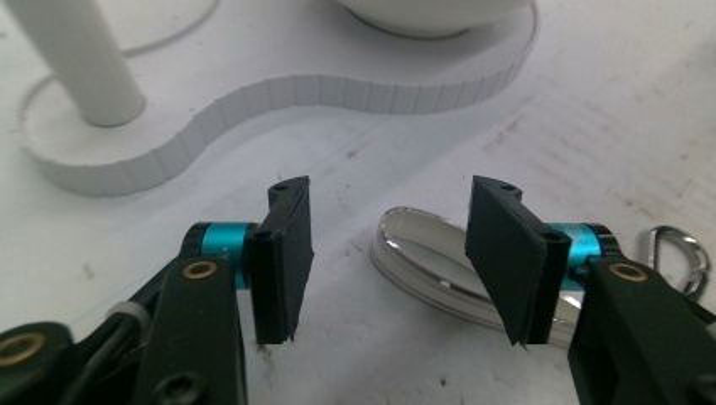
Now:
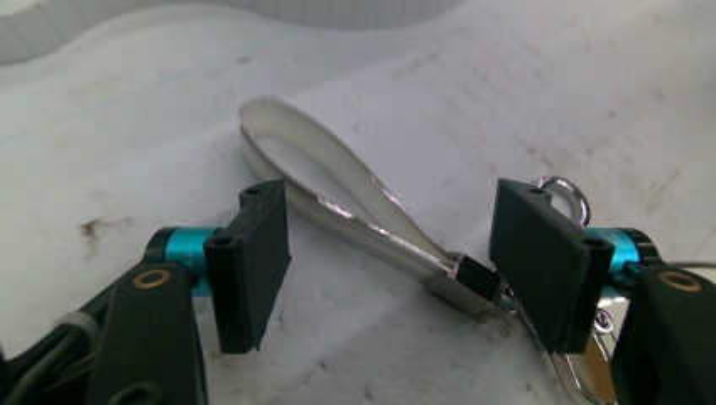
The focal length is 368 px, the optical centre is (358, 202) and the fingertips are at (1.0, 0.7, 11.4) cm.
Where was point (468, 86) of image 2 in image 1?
[552, 150]
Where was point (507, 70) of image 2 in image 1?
[579, 129]
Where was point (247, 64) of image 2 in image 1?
[355, 158]
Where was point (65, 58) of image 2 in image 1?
[194, 175]
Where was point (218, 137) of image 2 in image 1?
[352, 233]
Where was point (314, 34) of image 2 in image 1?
[404, 121]
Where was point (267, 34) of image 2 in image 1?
[364, 126]
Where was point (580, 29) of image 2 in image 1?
[626, 83]
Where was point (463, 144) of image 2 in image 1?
[567, 206]
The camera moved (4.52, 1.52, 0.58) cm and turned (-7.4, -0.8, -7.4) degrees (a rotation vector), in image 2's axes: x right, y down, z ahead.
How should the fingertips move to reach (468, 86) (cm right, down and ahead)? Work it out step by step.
In image 1: (552, 150)
Lens distortion: small
Without the rotation = (552, 150) rotated by (7.4, 0.8, 7.4) degrees = (571, 127)
Parallax in x = 571 - 468 = 103 px
Pixels from centre = 571 - 358 = 213 px
Depth = (focal length * move right - pixels from centre * move ahead) / parallax = (368 * 4.52 - 213 * 0.58) / 103 = (1663.36 - 123.54) / 103 = 1539.82 / 103 = 14.9 cm
Right of the camera = (x - centre x) * depth / focal length = (468 - 358) * 14.9 / 368 = 4.5 cm
Down from the camera = (y - centre y) * depth / focal length = (86 - 202) * 14.9 / 368 = -4.7 cm
Offset = (right, down, depth) - fingertips = (4.5, -4.7, 14.9) - (1.0, 0.7, 11.4) = (3.5, -5.4, 3.5) cm
Between the fingers? no
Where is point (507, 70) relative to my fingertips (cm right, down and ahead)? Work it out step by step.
In image 1: (579, 129)
Lens distortion: small
Without the rotation = (579, 129) rotated by (7.4, 0.8, 7.4) degrees = (604, 108)
Parallax in x = 604 - 507 = 97 px
Pixels from centre = 604 - 358 = 246 px
Depth = (focal length * move right - pixels from centre * move ahead) / parallax = (368 * 4.52 - 246 * 0.58) / 97 = (1663.36 - 142.68) / 97 = 1520.68 / 97 = 15.7 cm
Right of the camera = (x - centre x) * depth / focal length = (507 - 358) * 15.7 / 368 = 6.4 cm
Down from the camera = (y - centre y) * depth / focal length = (70 - 202) * 15.7 / 368 = -5.6 cm
Offset = (right, down, depth) - fingertips = (6.4, -5.6, 15.7) - (1.0, 0.7, 11.4) = (5.4, -6.3, 4.3) cm
Between the fingers? no
